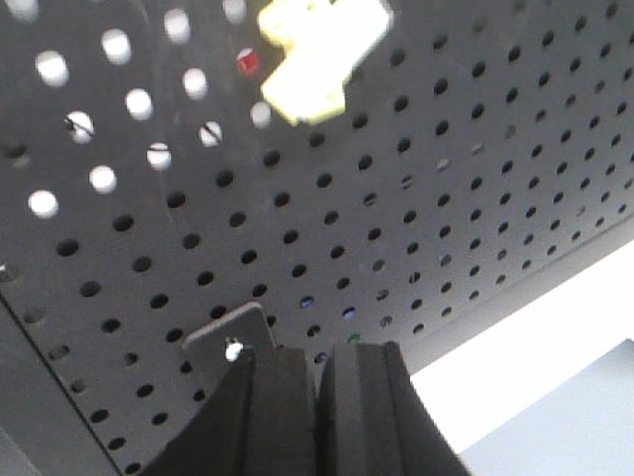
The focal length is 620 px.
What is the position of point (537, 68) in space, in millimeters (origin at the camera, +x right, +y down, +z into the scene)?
(81, -62, 227)

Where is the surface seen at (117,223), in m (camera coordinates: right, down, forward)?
(-0.057, -0.004, 0.178)

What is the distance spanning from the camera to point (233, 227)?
0.197 meters

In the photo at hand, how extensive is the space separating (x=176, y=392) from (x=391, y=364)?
13.5cm

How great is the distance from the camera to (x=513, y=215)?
26.6 cm

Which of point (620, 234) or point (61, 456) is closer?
point (61, 456)

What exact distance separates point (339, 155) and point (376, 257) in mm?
51

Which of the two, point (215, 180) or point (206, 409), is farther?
point (215, 180)

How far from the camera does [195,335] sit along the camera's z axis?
209mm

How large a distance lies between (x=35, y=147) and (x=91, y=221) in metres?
0.026

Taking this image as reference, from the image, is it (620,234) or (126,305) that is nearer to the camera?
(126,305)

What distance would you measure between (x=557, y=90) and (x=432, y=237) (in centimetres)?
7.4

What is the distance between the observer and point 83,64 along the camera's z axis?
5.95 inches

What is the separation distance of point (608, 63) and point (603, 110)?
21mm

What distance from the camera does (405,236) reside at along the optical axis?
0.238 metres

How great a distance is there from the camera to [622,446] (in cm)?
114.1

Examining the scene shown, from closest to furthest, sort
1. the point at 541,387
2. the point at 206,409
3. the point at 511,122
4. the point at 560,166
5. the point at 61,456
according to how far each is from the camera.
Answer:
the point at 206,409 < the point at 61,456 < the point at 511,122 < the point at 560,166 < the point at 541,387

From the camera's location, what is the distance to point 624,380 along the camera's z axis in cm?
122.1

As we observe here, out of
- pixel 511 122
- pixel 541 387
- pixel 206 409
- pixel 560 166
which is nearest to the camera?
pixel 206 409

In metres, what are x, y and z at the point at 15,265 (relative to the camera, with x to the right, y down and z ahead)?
(-0.081, 0.007, 0.168)

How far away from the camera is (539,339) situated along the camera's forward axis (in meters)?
0.306

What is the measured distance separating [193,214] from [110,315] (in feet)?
0.132

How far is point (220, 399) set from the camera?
0.093 metres
